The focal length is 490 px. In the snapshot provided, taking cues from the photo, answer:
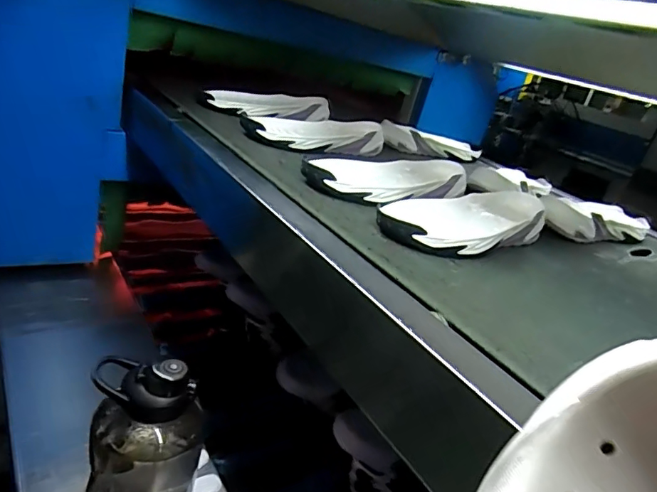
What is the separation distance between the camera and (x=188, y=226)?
105.6 centimetres

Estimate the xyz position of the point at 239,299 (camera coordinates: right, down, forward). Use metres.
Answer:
(-0.143, 0.087, 0.782)

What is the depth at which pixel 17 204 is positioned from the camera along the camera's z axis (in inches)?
33.02

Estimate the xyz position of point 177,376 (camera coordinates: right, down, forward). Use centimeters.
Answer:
(-15.2, 13.2, 48.9)

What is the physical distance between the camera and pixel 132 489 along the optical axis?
1.718 ft

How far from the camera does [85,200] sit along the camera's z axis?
0.804 metres

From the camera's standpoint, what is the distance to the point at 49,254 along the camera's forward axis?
877mm

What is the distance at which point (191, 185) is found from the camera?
0.571 metres

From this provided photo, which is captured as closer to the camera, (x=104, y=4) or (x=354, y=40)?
(x=104, y=4)

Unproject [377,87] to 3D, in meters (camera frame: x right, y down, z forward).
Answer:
(0.092, -0.298, 0.909)

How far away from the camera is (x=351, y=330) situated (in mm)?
529

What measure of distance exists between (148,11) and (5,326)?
491 mm

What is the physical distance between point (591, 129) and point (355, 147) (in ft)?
3.981

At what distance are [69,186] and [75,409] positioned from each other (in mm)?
355

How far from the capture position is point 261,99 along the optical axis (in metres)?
0.694

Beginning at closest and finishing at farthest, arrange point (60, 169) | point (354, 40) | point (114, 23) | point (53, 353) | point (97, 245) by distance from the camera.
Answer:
point (114, 23) → point (354, 40) → point (53, 353) → point (60, 169) → point (97, 245)

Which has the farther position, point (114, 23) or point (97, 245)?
point (97, 245)

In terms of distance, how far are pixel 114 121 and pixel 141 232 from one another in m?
0.377

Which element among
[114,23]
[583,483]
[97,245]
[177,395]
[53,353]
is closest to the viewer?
[583,483]

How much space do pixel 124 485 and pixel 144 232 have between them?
59.6cm

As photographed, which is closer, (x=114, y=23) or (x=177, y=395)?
(x=177, y=395)

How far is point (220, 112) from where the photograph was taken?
0.662 m

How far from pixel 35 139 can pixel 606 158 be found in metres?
1.659
